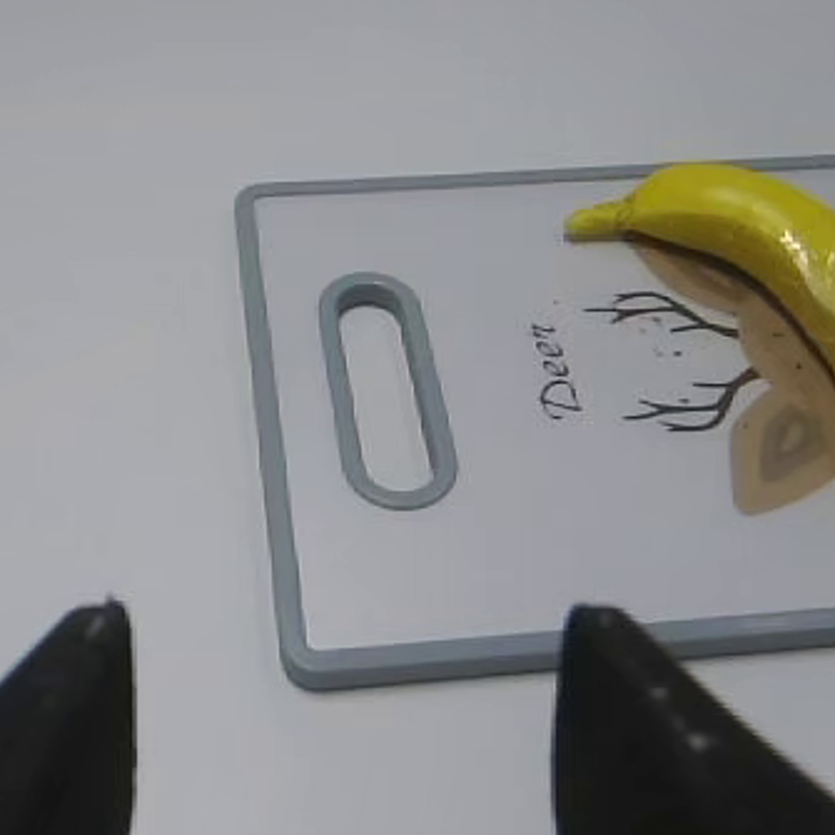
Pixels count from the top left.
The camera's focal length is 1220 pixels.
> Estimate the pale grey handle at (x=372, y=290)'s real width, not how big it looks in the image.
Close to 3.9 centimeters.
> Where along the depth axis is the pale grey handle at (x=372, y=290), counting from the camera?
48.4 centimeters from the camera.
